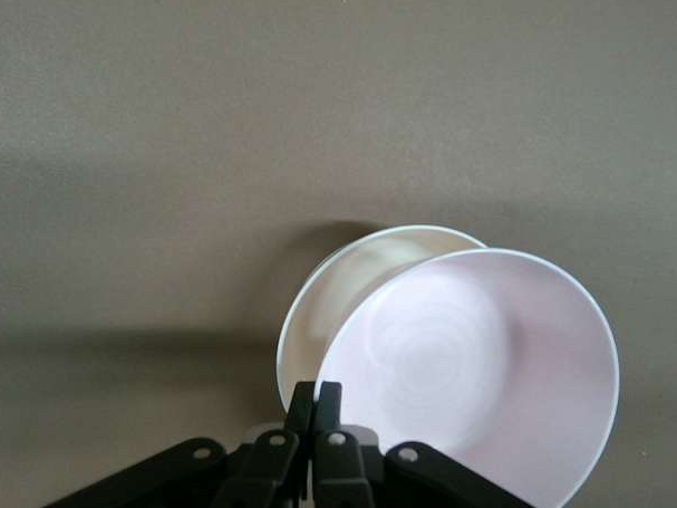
Point to the pink bowl. 486,363
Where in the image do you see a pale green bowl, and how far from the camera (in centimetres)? I can't see the pale green bowl here.
Find the real distance, not the image one, between the spot at pixel 530,97 and the spot at pixel 122,199. No need to be exact. Approximately 21 centimetres
The spot at pixel 222,392 — depth? No need to be exact. Approximately 22 centimetres
Give a pixel on a white bowl, and its distance along the optical axis in centimetres. 336,303, 20 centimetres
